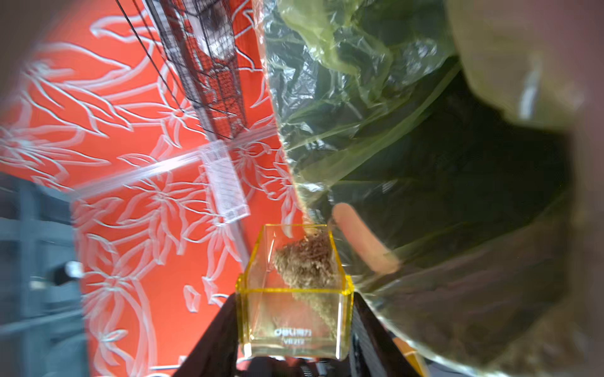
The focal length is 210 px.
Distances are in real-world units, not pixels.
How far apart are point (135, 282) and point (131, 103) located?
0.524 meters

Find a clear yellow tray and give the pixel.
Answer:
[294,307]

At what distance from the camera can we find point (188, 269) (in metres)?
0.726

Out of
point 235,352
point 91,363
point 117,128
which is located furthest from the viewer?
point 91,363

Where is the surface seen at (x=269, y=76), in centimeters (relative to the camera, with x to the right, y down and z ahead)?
(-2.3, -8.8, 18.5)

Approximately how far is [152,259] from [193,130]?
1.410ft

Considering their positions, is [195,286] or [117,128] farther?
[195,286]

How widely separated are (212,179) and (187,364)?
0.708m

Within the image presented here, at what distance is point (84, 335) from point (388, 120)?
3.351ft

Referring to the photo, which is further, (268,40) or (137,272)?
(137,272)

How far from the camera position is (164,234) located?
743 millimetres

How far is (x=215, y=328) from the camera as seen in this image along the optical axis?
7.4cm

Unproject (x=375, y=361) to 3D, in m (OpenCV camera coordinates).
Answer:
(0.025, 0.052, 0.067)

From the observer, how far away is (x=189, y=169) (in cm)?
82.4

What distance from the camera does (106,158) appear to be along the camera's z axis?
63.9 cm

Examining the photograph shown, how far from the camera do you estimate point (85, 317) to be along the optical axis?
668mm

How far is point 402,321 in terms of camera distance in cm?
11.6

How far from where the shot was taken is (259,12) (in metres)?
0.146
